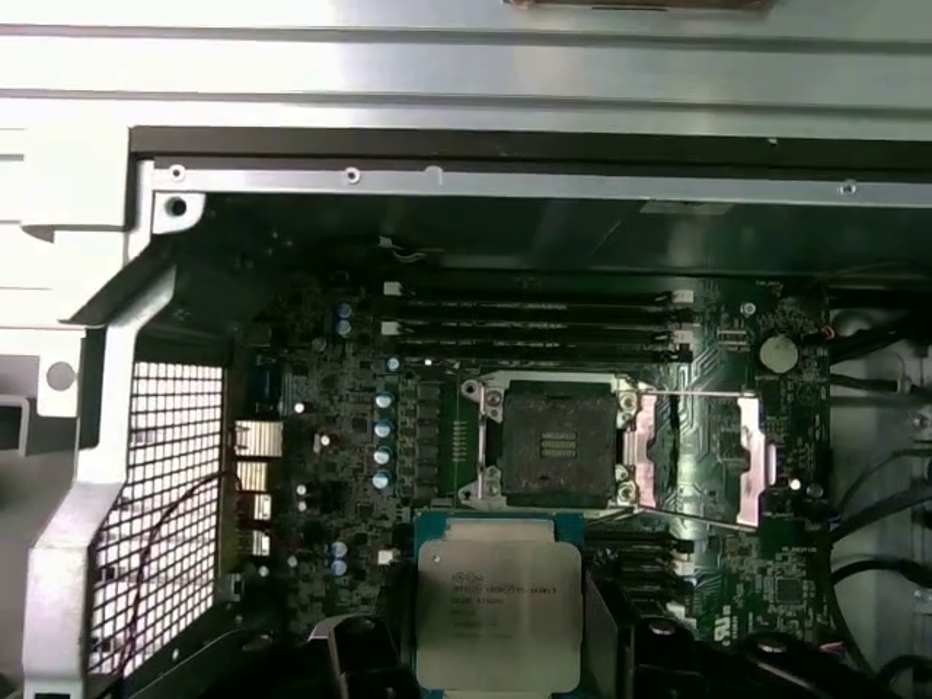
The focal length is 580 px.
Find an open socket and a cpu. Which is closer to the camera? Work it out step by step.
Open socket: at (554, 444), depth ~ 30.2 cm
Cpu: at (495, 613), depth ~ 14.9 cm
Compare the depths: 14.9 < 30.2
Closer: cpu
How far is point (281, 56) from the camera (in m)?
0.337
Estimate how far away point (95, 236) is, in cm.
16.3
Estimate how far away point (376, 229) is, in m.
0.246
